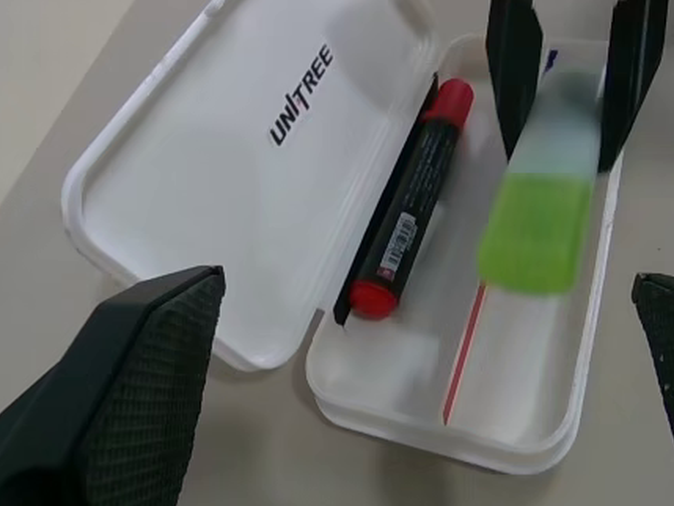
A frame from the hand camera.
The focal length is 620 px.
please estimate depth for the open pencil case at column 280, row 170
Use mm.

216 mm

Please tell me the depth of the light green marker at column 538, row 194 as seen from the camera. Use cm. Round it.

16 cm

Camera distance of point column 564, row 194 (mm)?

160 mm

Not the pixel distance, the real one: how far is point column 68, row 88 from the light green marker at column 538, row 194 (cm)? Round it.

32 cm

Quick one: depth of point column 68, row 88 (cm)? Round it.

39 cm

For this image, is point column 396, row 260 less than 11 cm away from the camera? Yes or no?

no

